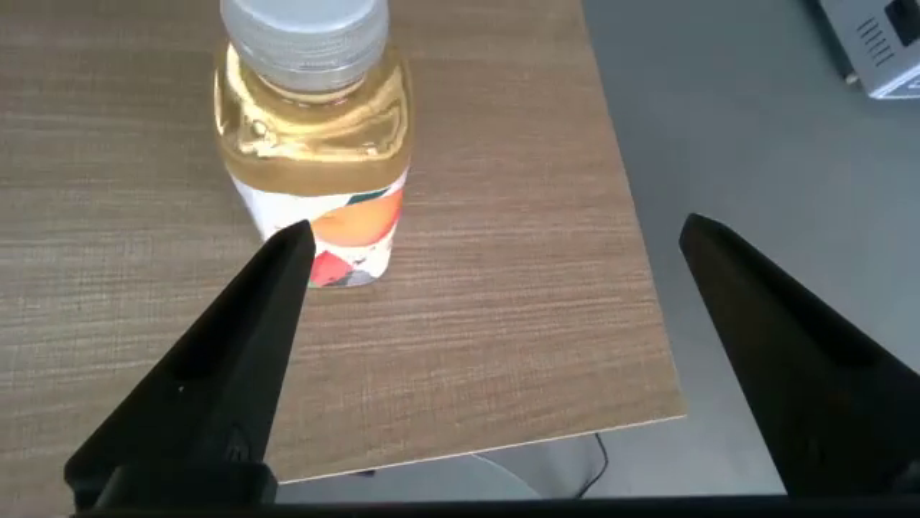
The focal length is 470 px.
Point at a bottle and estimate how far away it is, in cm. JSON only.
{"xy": [311, 76], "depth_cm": 12.7}
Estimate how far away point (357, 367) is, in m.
0.253
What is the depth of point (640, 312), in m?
0.298
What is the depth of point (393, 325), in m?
0.264
